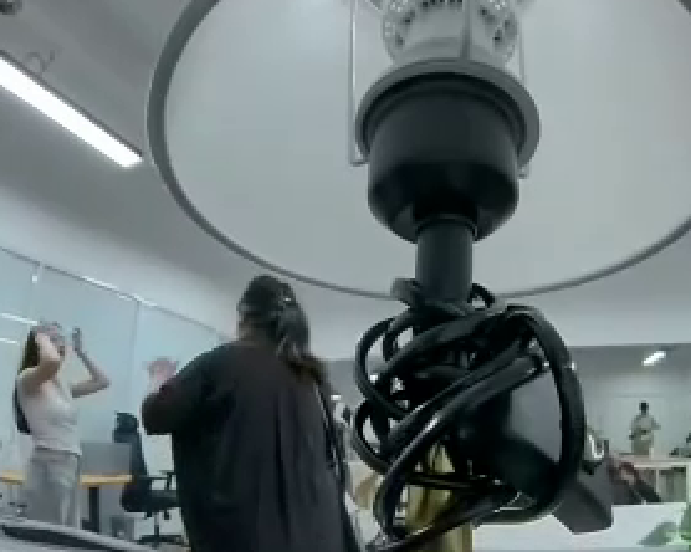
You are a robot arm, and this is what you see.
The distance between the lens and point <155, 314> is 3883 millimeters.
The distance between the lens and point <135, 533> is 2733 millimeters.
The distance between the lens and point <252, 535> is 892 millimeters.
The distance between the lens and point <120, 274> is 3654 millimeters.
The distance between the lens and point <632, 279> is 3462 millimeters.
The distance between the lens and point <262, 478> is 974 millimeters.
